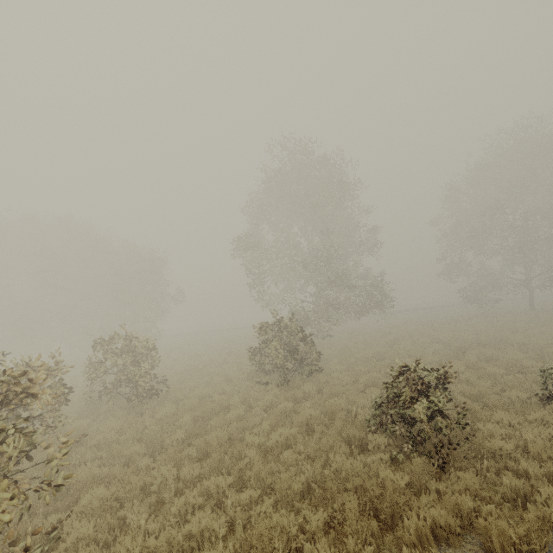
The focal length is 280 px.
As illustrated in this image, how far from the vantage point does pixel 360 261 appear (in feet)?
87.7

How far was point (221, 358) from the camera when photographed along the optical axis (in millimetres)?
21062

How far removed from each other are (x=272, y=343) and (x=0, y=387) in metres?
8.92

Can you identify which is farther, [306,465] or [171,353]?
[171,353]

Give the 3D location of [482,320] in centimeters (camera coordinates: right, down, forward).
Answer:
(1821, 393, 2444)

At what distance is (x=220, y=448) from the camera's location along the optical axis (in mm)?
7582

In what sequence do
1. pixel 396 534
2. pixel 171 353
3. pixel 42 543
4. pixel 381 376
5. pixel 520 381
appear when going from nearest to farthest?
pixel 396 534, pixel 42 543, pixel 520 381, pixel 381 376, pixel 171 353

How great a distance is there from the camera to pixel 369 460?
20.7ft

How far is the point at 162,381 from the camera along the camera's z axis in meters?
14.0

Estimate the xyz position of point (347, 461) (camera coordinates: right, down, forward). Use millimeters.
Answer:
(1526, 3967, 5918)

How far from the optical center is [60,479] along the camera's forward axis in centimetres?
461

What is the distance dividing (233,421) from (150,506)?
3866mm

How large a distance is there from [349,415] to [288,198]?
715 inches

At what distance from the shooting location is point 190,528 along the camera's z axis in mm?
4660

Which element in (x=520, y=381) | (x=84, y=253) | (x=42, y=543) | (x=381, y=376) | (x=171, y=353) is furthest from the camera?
(x=84, y=253)

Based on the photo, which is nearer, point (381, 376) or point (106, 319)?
point (381, 376)

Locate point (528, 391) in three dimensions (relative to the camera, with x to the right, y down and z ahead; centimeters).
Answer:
(836, 383, 917)

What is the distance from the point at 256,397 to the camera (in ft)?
38.3

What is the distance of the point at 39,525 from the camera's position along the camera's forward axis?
17.7 feet

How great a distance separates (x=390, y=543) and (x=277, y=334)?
8.68 meters

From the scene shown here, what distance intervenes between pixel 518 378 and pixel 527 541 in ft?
24.8

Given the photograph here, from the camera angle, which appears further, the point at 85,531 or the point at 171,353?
the point at 171,353
